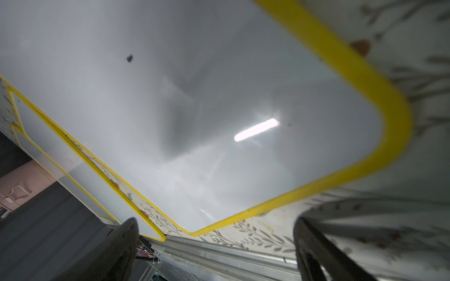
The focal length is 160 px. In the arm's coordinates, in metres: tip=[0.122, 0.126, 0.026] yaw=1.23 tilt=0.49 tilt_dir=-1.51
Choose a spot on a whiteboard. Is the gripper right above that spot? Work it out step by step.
Whiteboard: at (30, 118)
Spot straight below the gripper: (233, 195)
Offset right in the picture ≈ -0.334 m
Offset up in the picture ≈ -0.029 m (measured in the arm's xy plane; from this camera angle, the point appears above the landing spot)
Picture right, in the arm's axes = (cos(yaw), sin(yaw)) = (cos(1.23), sin(1.23)) = (0.334, 0.942)
Picture up, in the arm's axes = (-sin(yaw), cos(yaw)) = (-0.942, 0.334)
Move = offset right * picture right + offset up * picture up = -0.334 * (0.334, 0.942) + (-0.029) * (-0.942, 0.334) = (-0.084, -0.324) m
New position = tip + move = (0.122, 0.126) + (-0.084, -0.324) = (0.038, -0.198) m
Distance to move = sqrt((-0.084)^2 + (-0.324)^2) = 0.335 m
Lined up (within 0.02 m)? 0.335 >= 0.02, so no
